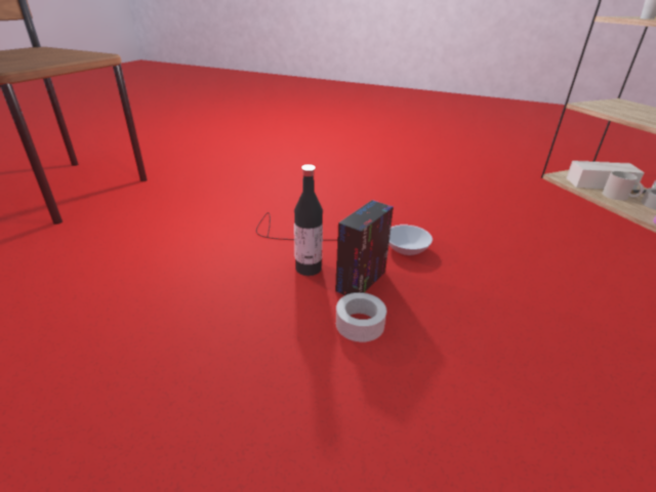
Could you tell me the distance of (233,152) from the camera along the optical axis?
1935 millimetres

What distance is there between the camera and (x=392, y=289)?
3.546 ft

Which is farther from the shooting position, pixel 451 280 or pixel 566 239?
pixel 566 239

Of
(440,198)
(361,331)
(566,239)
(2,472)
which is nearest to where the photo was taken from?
(2,472)

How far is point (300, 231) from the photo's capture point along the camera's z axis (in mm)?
1051

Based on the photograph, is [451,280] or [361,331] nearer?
[361,331]

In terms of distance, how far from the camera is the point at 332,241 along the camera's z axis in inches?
50.33

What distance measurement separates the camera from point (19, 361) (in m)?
0.849

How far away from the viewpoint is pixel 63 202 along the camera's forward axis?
1.458 m

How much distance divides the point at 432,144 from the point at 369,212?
126.9cm

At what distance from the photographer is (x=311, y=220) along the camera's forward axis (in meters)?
1.030

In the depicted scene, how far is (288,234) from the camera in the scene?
4.294 ft

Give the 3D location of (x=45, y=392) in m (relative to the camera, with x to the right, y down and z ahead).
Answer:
(-0.546, 0.283, 0.787)

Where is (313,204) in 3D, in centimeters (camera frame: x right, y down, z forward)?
(-3.7, -10.4, 102.1)

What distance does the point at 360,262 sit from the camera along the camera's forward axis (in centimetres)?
97.9

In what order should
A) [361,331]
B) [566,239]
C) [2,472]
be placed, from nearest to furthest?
[2,472] → [361,331] → [566,239]

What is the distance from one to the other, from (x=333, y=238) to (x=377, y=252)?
0.893 feet

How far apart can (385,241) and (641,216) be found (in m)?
1.024

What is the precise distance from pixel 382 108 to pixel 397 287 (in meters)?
1.932

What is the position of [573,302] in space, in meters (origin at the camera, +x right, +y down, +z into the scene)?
(0.635, 0.147, 1.052)

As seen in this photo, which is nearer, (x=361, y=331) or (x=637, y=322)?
(x=361, y=331)

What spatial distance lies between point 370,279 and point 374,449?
45.1 centimetres

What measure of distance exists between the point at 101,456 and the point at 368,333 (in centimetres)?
54.4
